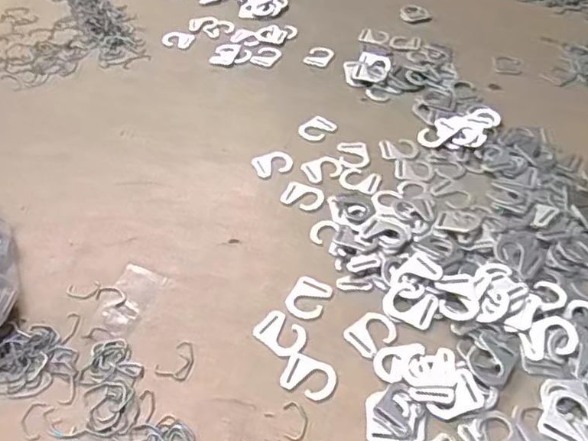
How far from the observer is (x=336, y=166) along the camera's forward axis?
693 millimetres

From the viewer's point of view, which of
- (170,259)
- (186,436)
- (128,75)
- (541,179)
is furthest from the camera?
(128,75)

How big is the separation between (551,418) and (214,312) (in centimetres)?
29.7

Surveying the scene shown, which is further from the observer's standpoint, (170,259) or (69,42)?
(69,42)

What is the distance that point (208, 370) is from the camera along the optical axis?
1.680 feet

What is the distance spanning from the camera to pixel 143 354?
52.1 cm

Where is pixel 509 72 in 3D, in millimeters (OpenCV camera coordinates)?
(300, -206, 835)

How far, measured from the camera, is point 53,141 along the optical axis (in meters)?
0.746

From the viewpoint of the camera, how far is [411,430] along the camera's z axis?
475 mm

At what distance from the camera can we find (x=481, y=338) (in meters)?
0.523

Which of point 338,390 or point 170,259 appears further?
point 170,259

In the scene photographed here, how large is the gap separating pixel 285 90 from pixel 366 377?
0.434 metres

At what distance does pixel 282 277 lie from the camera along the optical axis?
0.579 m

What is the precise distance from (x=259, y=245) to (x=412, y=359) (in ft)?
0.632

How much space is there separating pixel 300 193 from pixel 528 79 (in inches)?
15.34

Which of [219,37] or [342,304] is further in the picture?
[219,37]

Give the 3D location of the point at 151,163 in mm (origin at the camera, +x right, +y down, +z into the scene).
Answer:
(-174, -70, 700)

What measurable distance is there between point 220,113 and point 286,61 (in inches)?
6.16

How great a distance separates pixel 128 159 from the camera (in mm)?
706

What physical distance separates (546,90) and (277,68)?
363 mm

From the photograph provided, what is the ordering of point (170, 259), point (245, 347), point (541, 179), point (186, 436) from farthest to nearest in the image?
point (541, 179) → point (170, 259) → point (245, 347) → point (186, 436)

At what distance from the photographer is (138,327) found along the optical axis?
540mm

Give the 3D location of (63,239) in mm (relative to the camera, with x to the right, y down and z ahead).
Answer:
(-248, 21, 616)
